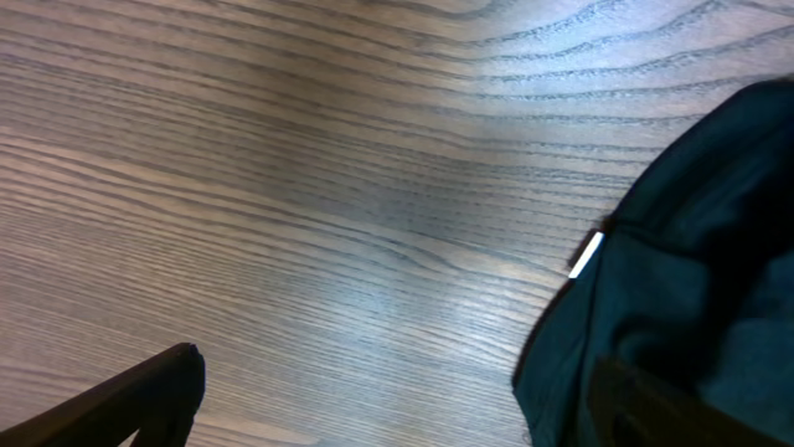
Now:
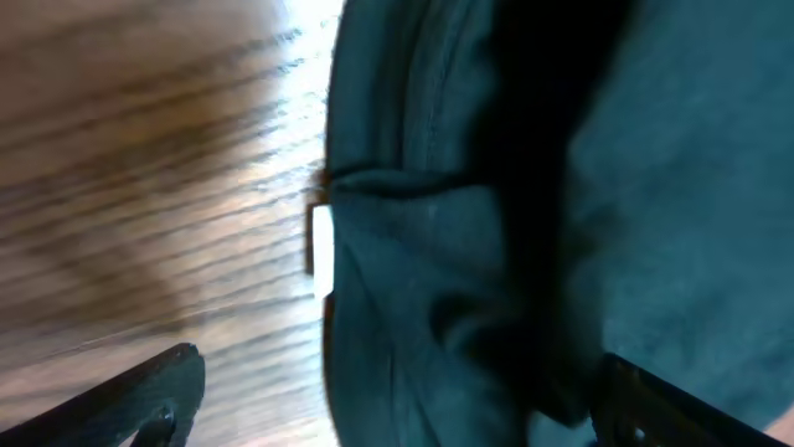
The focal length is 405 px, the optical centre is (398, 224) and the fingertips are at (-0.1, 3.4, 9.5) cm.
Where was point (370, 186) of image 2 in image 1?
[637, 235]
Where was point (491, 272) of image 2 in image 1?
[682, 313]
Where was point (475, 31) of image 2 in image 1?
[741, 190]
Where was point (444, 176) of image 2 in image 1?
[682, 249]
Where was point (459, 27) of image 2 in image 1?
[732, 185]
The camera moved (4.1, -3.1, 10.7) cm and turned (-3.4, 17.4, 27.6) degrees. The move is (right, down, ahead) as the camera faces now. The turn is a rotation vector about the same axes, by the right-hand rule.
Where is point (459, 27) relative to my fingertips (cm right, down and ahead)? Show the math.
Match in image 1: (732, 185)
Lens distortion: too large to triangulate
Depth by eye: about 9.4 cm
Right of the camera = (x - centre x) * depth / focal length = (459 - 398) * 9.4 / 405 = 1.4 cm
Down from the camera = (y - centre y) * depth / focal length = (27 - 224) * 9.4 / 405 = -4.6 cm
From the fingertips = (right, down, depth) - fingertips = (1.4, -4.6, 9.4) - (-0.1, 3.4, 9.5) = (1.5, -8.0, -0.1) cm
If I closed now, would that point be between the fingertips? no
